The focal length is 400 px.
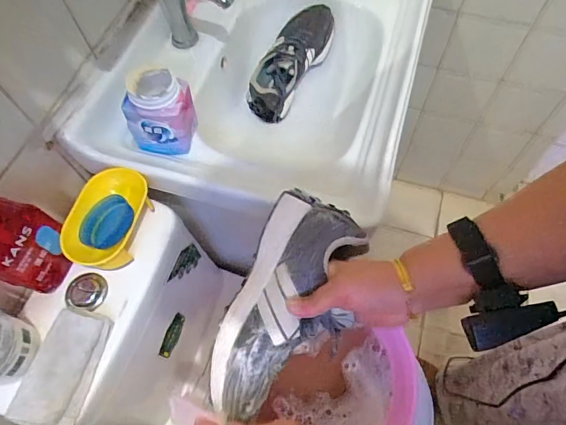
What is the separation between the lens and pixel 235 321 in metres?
0.395

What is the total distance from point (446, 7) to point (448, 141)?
1.506 feet

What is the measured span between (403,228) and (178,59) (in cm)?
103.7

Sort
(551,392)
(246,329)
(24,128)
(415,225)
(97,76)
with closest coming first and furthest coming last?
1. (246,329)
2. (551,392)
3. (24,128)
4. (97,76)
5. (415,225)

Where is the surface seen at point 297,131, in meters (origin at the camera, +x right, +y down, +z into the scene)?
(0.034, -0.181, 0.895)

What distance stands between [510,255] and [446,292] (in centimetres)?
6.2

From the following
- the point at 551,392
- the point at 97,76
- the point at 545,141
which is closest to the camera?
the point at 551,392

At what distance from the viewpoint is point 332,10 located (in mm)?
861

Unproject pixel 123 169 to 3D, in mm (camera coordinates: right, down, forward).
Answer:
(-241, -65, 616)

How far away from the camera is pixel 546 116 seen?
1.065m

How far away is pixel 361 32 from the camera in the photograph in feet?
2.914

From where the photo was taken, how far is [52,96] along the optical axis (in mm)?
589

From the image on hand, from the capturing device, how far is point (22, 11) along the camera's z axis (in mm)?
520

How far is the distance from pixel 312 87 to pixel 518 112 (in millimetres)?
612

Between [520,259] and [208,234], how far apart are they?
54.3 cm

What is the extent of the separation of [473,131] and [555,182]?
0.941m

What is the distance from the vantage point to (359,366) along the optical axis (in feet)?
2.333

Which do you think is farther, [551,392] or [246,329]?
[551,392]

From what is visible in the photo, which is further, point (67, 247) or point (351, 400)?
point (351, 400)

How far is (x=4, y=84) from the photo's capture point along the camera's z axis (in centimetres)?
51.9

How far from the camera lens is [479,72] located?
0.981 m

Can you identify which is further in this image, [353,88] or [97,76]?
[353,88]

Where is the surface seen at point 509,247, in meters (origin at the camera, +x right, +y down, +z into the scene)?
(0.188, 0.029, 0.327)
